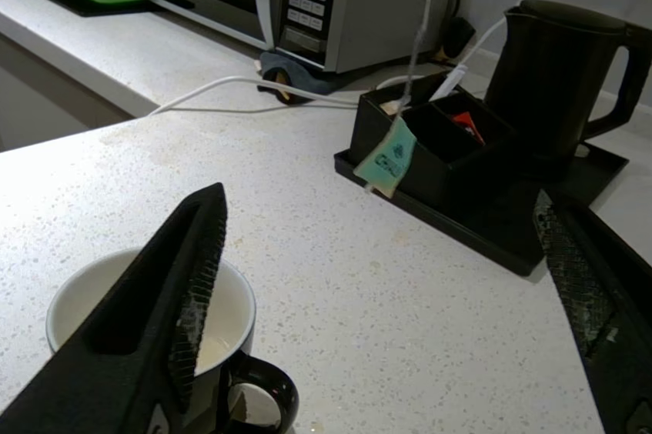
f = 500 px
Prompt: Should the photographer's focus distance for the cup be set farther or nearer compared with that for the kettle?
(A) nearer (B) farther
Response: A

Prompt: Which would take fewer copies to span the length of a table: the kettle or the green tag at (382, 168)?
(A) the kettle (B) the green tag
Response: A

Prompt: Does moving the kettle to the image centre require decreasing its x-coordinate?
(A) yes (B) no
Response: A

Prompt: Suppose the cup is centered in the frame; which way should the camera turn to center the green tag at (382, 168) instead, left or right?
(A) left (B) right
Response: B

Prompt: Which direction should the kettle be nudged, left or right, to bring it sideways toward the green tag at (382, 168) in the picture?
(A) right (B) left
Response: B

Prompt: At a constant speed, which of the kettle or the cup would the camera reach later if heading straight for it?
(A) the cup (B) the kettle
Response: B

